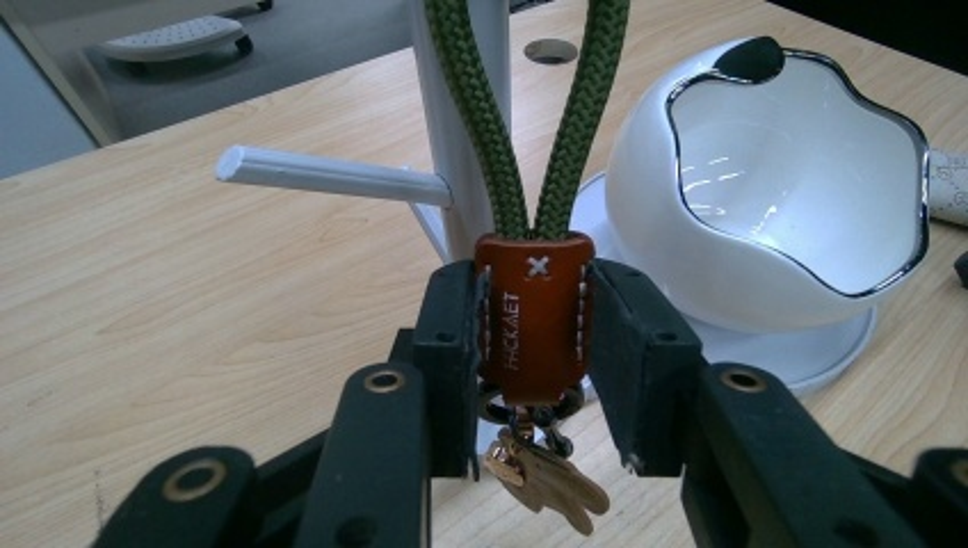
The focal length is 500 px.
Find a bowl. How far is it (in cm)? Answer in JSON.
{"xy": [788, 172], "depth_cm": 26.2}
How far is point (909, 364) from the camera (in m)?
0.241
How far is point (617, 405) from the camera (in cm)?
8.4
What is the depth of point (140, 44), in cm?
157.4
